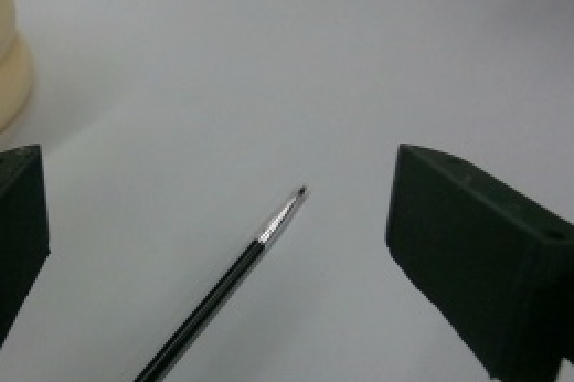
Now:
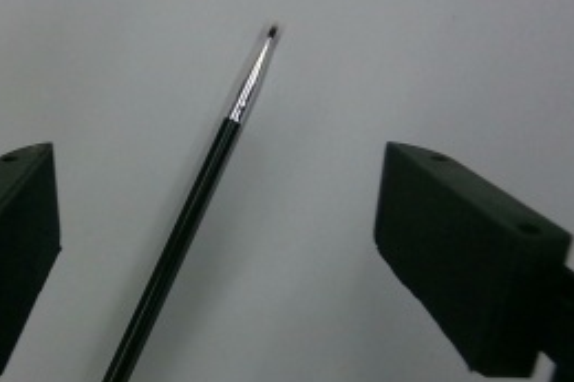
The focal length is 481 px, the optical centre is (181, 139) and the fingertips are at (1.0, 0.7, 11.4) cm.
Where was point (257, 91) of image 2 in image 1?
[283, 226]
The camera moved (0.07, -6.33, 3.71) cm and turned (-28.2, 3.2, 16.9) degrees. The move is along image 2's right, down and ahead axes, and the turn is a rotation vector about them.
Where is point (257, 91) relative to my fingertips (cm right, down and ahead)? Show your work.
In image 1: (283, 226)
Lens distortion: small
Corrected for the turn = (283, 226) rotated by (28.2, -3.2, -16.9) degrees = (245, -45)
Disparity in y = -45 - 91 = -136 px
Pixels from centre = -45 - 139 = -184 px
Depth = (focal length * move down - pixels from centre * move ahead) / disparity = (481 * (-6.33) - (-184) * 3.71) / (-136) = (-3044.73 - (-682.64)) / (-136) = -2362.09 / (-136) = 17.4 cm
Right of the camera = (x - centre x) * depth / focal length = (257 - 181) * 17.4 / 481 = 2.7 cm
Down from the camera = (y - centre y) * depth / focal length = (91 - 139) * 17.4 / 481 = -1.7 cm
From the fingertips = (right, down, depth) - fingertips = (2.7, -1.7, 17.4) - (1.0, 0.7, 11.4) = (1.7, -2.4, 6.0) cm
Between the fingers? no
